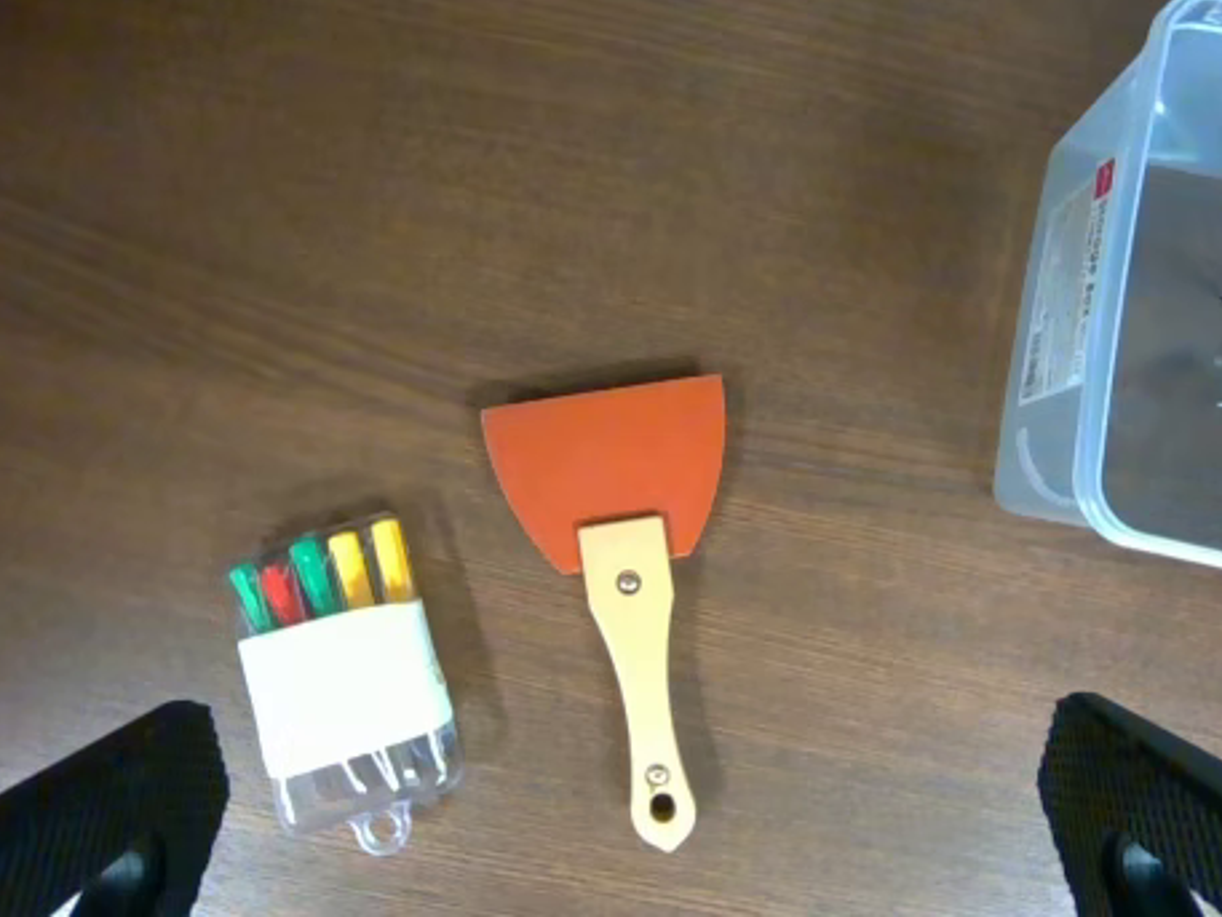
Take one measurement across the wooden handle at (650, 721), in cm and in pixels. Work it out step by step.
Real size: about 12.9 cm
Endpoints: (619, 521), (670, 851)
Size in pixels = sqrt((670 - 619)^2 + (851 - 521)^2) = 334 px
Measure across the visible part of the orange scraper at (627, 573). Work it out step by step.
Real size: about 18.1 cm
Endpoints: (600, 391), (669, 848)
Size in pixels = sqrt((669 - 600)^2 + (848 - 391)^2) = 462 px
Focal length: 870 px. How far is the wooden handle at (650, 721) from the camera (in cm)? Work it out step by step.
Distance from the camera = focal length * real size / size in pixels = 870 * 12.9 / 334 = 33.6 cm
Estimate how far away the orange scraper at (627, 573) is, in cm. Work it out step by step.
Distance from the camera = focal length * real size / size in pixels = 870 * 18.1 / 462 = 34.1 cm
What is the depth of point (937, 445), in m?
0.364
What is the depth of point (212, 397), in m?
0.369
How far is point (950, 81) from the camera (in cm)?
37.9
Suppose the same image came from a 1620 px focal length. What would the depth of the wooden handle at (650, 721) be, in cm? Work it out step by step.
Distance from the camera = focal length * real size / size in pixels = 1620 * 12.9 / 334 = 62.6 cm
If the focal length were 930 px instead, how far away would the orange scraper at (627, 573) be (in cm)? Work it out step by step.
Distance from the camera = focal length * real size / size in pixels = 930 * 18.1 / 462 = 36.4 cm
